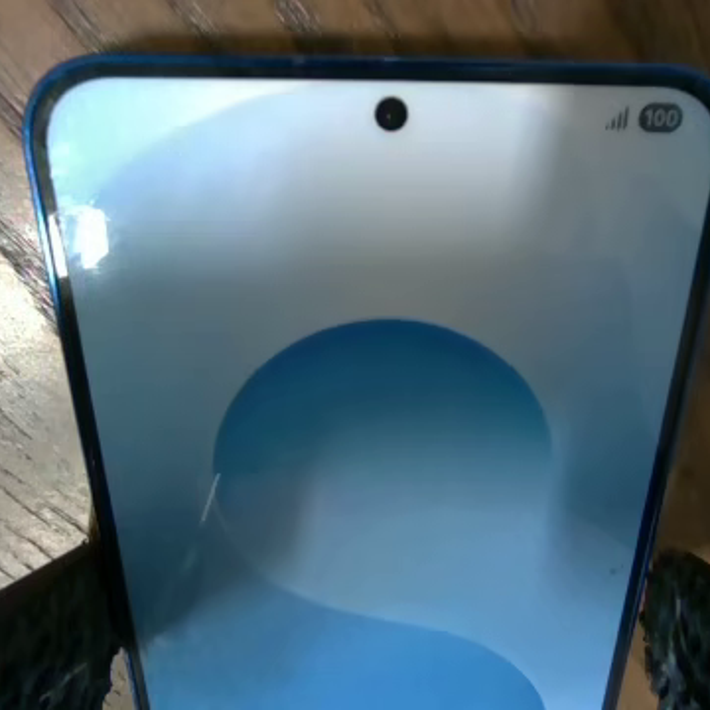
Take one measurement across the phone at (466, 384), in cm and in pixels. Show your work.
True size ~ 7.8 cm
Edge pixels: (71, 381), (684, 387)
Size in pixels = sqrt((684 - 71)**2 + (387 - 381)**2) = 613 px
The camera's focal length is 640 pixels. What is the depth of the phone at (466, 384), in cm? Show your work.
Depth = focal length * true size / size in pixels = 640 * 7.8 / 613 = 8.1 cm
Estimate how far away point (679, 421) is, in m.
0.09
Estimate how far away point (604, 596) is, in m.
0.10
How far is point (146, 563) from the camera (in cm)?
8.8
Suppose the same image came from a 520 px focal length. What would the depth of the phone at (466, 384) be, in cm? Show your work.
Depth = focal length * true size / size in pixels = 520 * 7.8 / 613 = 6.6 cm
